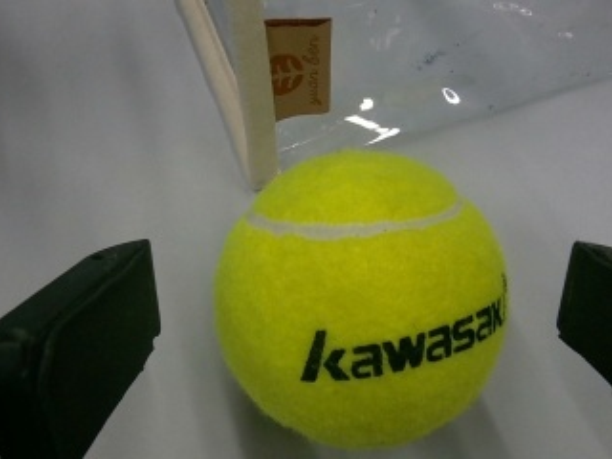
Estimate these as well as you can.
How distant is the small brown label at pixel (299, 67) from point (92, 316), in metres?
0.084 m
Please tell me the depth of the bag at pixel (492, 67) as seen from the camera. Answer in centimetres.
17.1 cm
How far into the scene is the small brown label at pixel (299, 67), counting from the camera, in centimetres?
11.7 cm
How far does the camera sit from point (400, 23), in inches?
7.2 in
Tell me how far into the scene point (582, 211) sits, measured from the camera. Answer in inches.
5.6 in
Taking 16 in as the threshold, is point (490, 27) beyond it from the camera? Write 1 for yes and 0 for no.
0
